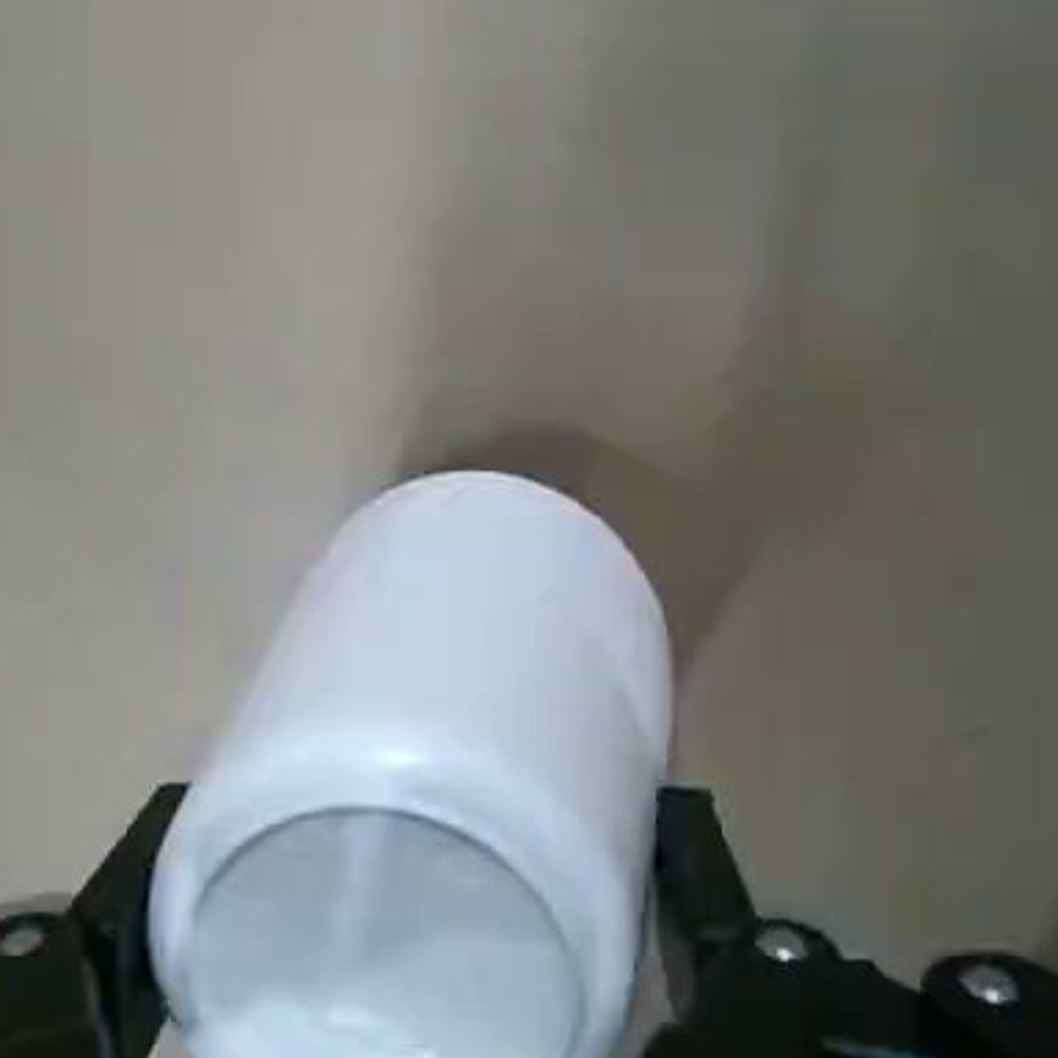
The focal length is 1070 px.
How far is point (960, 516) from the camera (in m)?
0.209
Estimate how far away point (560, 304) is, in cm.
21.6
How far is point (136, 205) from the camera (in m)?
0.228
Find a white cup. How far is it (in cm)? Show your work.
Location: (395, 910)
Edge pixels: (200, 774), (652, 842)
Size in the image = √((652 - 200)² + (842 - 774)²) = 457 px
Real size ≈ 5.5 cm
Distance from the camera = focal length · real size / size in the image = 1070 · 5.5 / 457 = 12.9 cm
